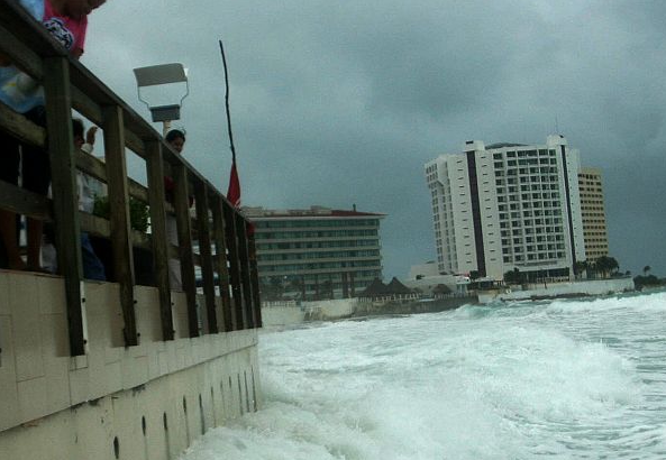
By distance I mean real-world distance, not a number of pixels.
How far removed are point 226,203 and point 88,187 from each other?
3.49 meters

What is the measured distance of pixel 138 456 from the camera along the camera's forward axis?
495cm

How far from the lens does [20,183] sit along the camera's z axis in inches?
176

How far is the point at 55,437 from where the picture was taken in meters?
3.67

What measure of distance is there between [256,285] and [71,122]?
8.01 meters

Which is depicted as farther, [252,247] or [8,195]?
[252,247]

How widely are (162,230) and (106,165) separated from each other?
39.3 inches

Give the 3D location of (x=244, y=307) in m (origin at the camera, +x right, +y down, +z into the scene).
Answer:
(-1.09, 0.96, 10.64)

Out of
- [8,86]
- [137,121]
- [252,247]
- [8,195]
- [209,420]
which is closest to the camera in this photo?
[8,195]

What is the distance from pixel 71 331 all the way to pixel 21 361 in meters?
0.63

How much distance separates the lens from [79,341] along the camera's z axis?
3.96m

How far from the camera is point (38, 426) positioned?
3.50m

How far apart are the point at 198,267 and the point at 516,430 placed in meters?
4.57

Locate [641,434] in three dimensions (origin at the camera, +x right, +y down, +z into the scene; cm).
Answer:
(345, 229, 950)

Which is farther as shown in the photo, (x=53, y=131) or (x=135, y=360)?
(x=135, y=360)

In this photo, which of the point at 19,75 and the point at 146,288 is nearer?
the point at 19,75

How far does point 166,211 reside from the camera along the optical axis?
23.8 feet

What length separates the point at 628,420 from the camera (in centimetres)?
1075

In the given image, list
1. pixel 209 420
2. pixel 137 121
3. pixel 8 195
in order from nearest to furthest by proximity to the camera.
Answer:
pixel 8 195, pixel 137 121, pixel 209 420

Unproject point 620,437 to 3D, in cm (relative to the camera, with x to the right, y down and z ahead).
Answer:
(324, 234, 958)

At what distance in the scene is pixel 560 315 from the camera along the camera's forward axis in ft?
191

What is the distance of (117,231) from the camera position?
500 cm

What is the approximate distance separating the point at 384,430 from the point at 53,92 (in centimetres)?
565
